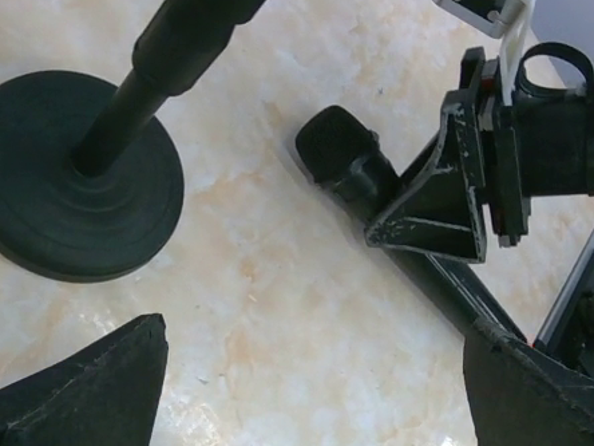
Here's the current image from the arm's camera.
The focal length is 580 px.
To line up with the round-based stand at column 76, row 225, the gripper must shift left.
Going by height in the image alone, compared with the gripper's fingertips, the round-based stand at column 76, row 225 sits higher.
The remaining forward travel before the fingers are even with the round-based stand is 4.2 inches.
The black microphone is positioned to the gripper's right.
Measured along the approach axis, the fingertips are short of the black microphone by 7.7 inches.
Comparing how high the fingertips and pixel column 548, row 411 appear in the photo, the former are higher.
